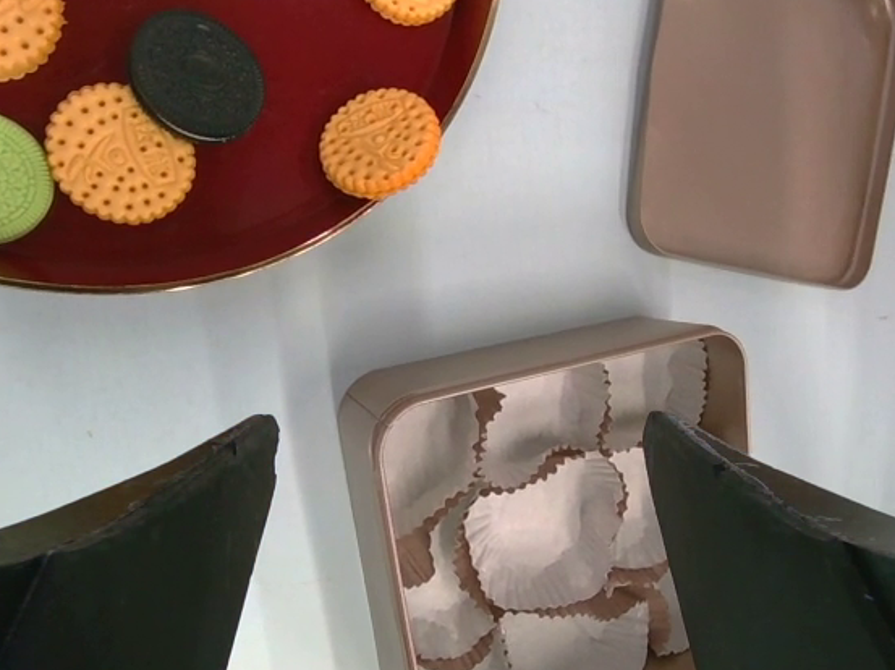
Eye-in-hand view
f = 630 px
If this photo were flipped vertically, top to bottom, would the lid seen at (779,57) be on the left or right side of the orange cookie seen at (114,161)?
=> Right
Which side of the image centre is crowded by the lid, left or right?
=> Right
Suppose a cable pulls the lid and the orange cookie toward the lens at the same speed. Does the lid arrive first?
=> No
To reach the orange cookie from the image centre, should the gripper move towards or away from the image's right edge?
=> Away from
